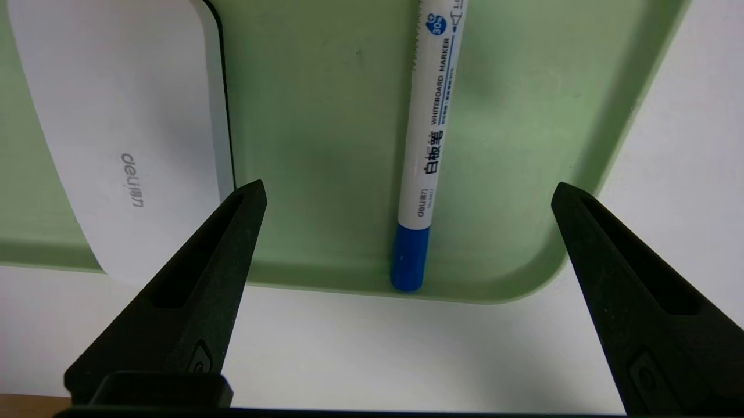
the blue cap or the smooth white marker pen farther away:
the blue cap
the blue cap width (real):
0.6 inches
